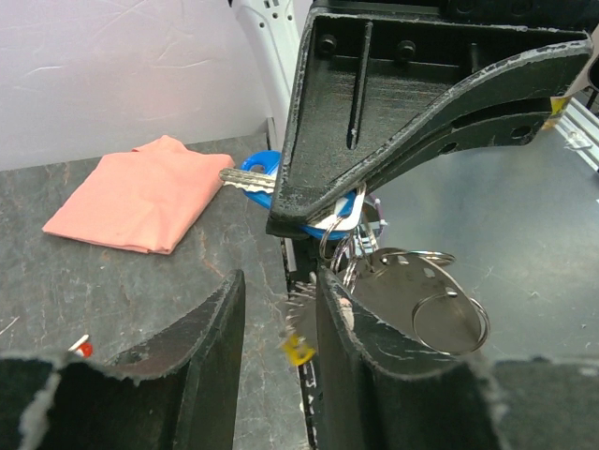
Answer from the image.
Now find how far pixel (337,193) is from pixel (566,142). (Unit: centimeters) 73.4 centimeters
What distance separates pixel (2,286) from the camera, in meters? 0.567 meters
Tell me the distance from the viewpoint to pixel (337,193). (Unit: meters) 0.136 meters
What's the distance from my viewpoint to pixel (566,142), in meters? 0.705 meters
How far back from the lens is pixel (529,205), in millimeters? 612 millimeters
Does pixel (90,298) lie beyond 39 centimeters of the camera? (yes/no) yes
